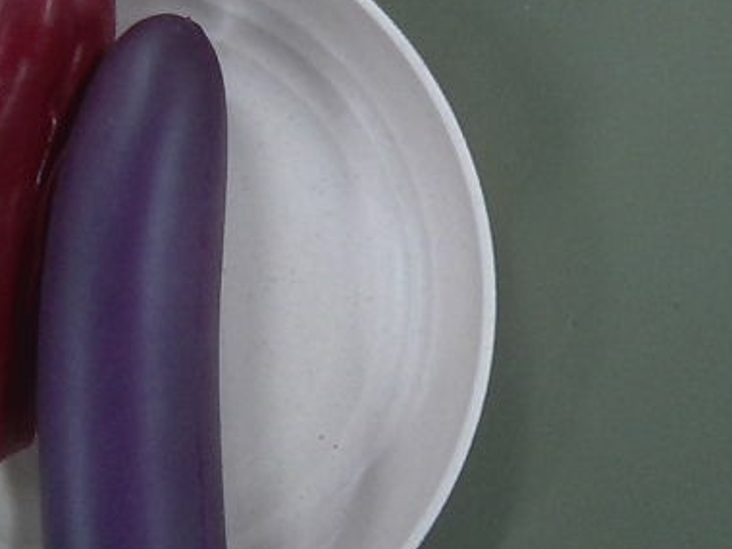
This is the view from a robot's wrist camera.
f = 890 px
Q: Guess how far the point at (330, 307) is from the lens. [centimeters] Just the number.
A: 23.2
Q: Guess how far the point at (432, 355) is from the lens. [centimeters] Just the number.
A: 22.2
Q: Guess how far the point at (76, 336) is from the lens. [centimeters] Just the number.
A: 19.5
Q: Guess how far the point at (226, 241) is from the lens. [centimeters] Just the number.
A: 23.4
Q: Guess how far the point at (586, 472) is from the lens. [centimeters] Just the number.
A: 23.5
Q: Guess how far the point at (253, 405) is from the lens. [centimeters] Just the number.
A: 23.4
